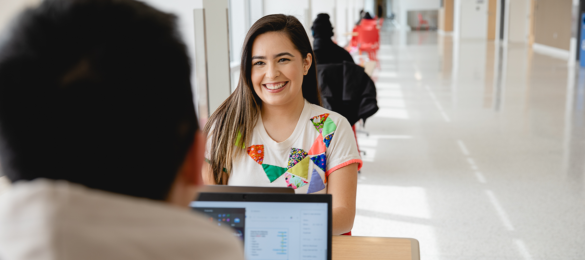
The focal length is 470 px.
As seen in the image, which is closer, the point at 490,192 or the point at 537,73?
the point at 490,192

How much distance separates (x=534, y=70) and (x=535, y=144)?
627 centimetres

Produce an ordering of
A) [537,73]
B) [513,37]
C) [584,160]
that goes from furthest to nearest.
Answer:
1. [513,37]
2. [537,73]
3. [584,160]

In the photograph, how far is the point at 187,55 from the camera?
0.38 metres

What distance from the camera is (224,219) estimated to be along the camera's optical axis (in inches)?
34.9

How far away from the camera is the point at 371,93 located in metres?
3.33

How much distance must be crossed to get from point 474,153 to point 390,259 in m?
3.51

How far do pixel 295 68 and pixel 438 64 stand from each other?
1068 centimetres

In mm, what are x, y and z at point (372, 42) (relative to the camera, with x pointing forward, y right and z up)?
(10984, 1878, 2069)

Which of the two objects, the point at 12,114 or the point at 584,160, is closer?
the point at 12,114

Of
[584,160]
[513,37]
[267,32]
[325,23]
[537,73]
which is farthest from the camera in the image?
[513,37]

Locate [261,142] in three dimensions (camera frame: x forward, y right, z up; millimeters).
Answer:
(1506, -99, -40)

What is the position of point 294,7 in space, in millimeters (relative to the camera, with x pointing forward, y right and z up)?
(6914, 31, 1817)

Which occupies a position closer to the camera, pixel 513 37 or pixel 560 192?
pixel 560 192

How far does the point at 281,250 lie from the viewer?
90 centimetres

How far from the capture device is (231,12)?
592 centimetres

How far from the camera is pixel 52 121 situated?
0.32 meters

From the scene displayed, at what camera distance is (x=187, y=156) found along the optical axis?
0.38 metres

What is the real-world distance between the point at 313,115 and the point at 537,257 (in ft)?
5.75

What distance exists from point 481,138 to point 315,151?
3.86m

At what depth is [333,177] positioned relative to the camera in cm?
149

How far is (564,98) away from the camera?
22.4 ft

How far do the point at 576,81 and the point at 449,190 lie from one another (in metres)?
6.34
